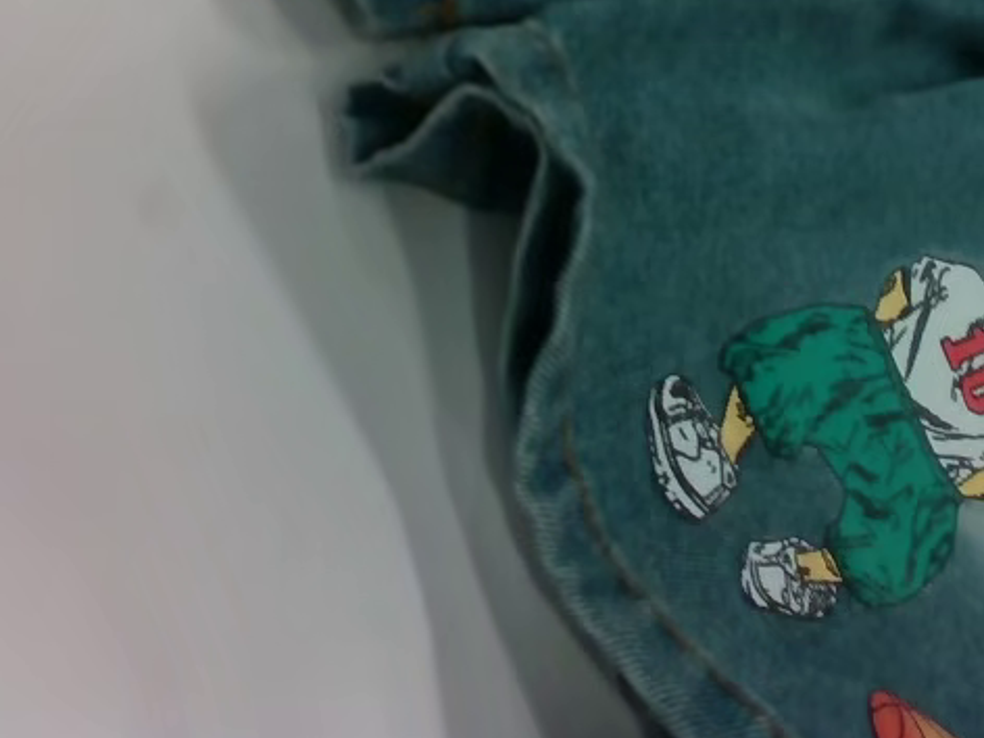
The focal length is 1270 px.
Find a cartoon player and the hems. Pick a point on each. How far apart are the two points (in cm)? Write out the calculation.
Cartoon player: pixel (901, 415), depth ≈ 26.5 cm
Hems: pixel (549, 230), depth ≈ 19.7 cm
Offset in the image plane ≈ 7.8 cm
Depth offset = 26.5 - 19.7 = 6.8 cm
Distance = √(offset in the image plane² + depth offset²) = √(7.8² + 6.8²) = 10.3 cm
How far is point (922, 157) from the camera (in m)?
0.286
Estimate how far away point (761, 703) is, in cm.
20.5
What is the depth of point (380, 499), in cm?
17.9
